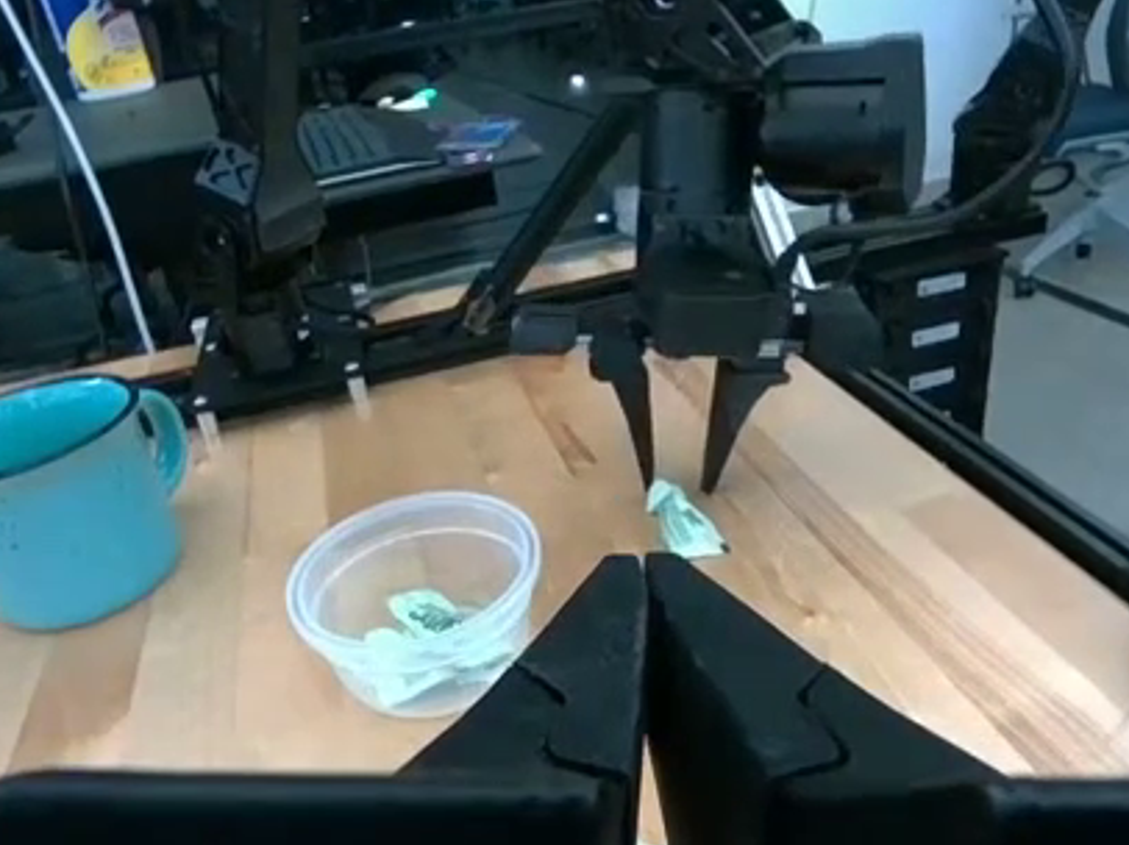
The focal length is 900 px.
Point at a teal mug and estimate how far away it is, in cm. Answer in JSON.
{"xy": [48, 471], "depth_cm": 41.3}
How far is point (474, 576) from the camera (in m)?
0.421
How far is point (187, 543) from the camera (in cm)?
51.3
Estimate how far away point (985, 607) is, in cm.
38.9
